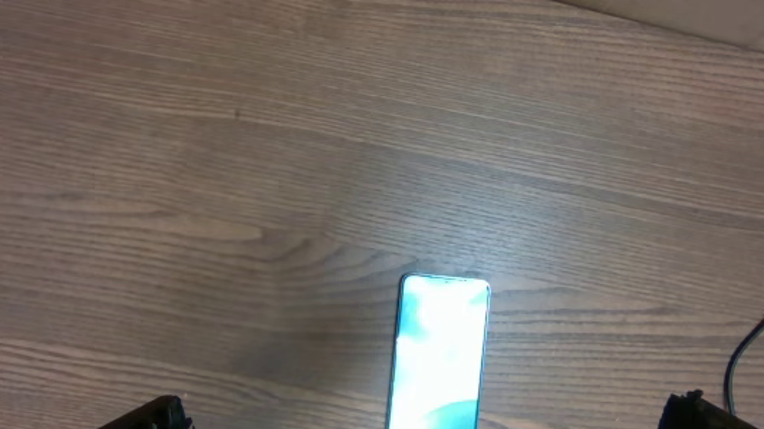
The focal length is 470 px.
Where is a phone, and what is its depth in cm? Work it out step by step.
Location: (443, 309)
Endpoints: (392, 366), (482, 375)
Size in the image = √((482 − 392)² + (375 − 366)²) = 90 px
Physical size ≈ 7.6 cm
Distance from the camera = focal length × physical size ÷ size in the image = 470 × 7.6 ÷ 90 = 39.7 cm
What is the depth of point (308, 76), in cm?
39.9
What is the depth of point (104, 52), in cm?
38.3
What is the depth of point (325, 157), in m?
0.40
